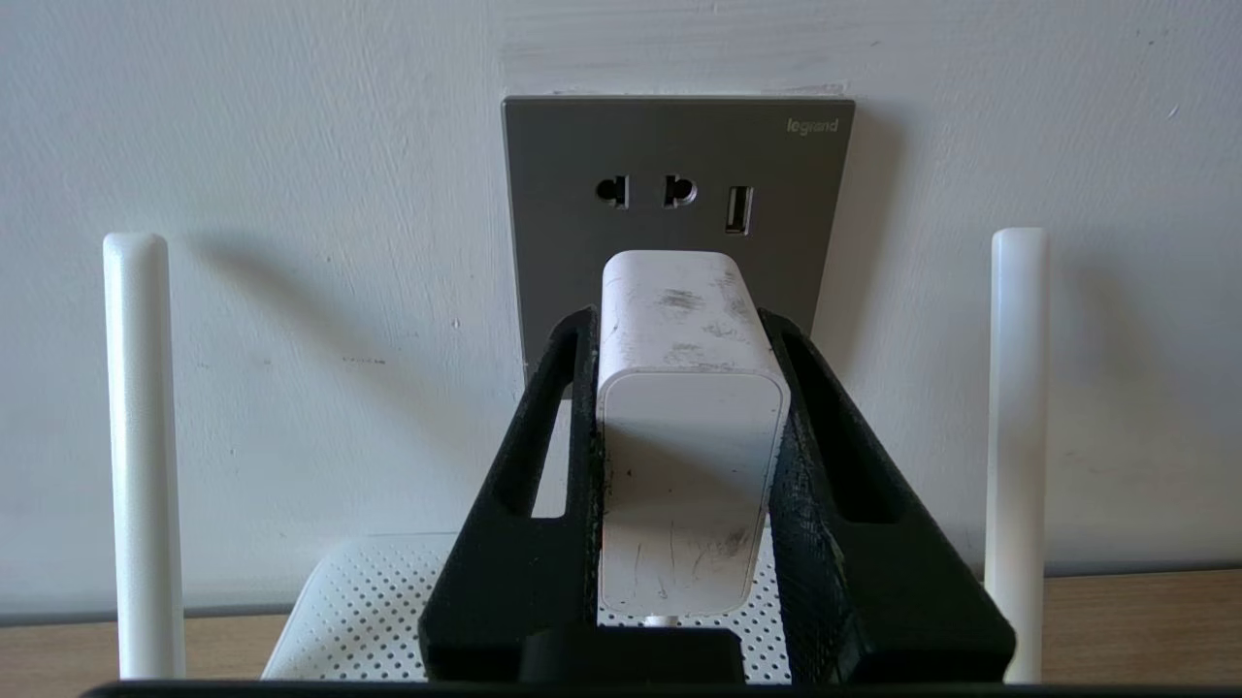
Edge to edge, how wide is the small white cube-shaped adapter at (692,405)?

2.9 centimeters

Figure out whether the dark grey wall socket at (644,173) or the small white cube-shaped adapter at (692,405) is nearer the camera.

the small white cube-shaped adapter

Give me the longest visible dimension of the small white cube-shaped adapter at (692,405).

7.1 centimeters

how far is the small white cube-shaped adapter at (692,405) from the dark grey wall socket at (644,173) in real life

9.2 centimeters

